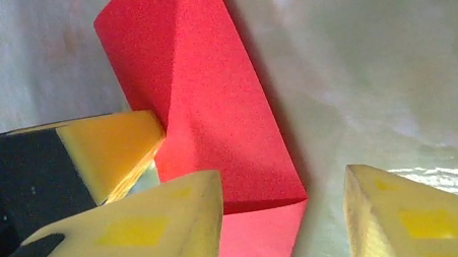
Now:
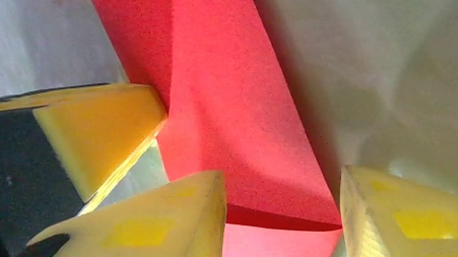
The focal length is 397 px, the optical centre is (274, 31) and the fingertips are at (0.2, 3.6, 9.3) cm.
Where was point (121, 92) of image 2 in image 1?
[128, 115]
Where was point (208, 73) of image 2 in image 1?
[202, 98]
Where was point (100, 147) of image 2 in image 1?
[111, 159]
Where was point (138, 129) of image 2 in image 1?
[142, 145]
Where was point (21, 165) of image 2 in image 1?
[44, 176]
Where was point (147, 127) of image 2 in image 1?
[149, 143]
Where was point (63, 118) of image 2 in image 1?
[80, 135]
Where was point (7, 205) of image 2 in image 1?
[31, 212]
